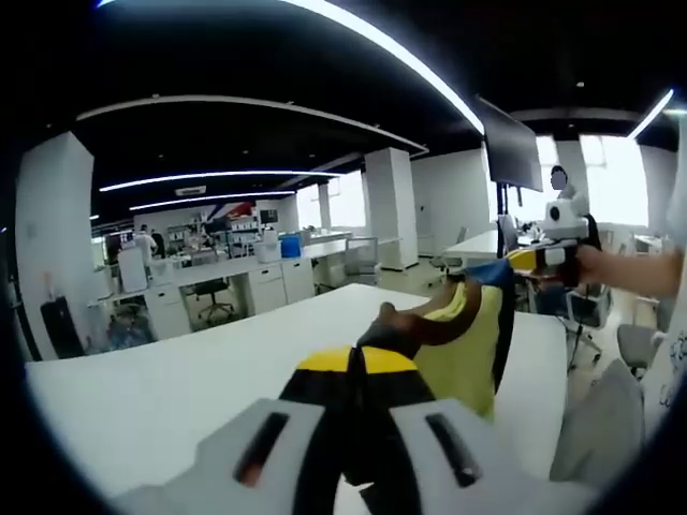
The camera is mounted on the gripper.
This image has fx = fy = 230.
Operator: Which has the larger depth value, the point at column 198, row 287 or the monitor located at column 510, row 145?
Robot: point at column 198, row 287
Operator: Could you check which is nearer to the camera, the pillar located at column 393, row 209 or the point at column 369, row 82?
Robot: point at column 369, row 82
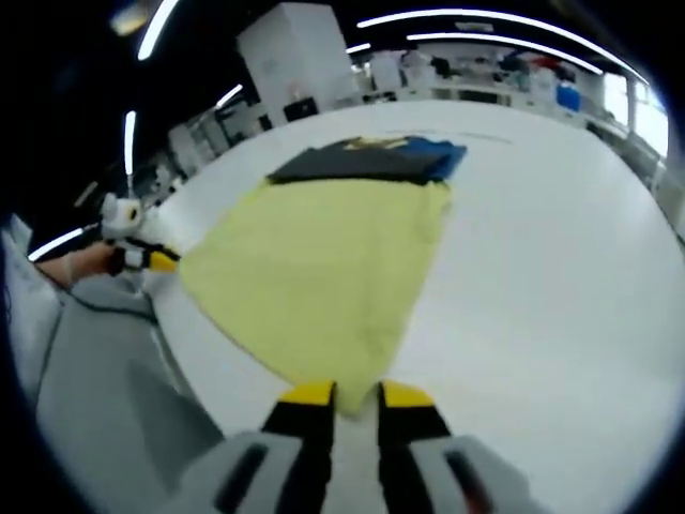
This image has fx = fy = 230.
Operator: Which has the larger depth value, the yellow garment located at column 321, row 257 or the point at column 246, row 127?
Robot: point at column 246, row 127
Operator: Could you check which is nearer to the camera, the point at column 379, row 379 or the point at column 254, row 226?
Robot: point at column 379, row 379
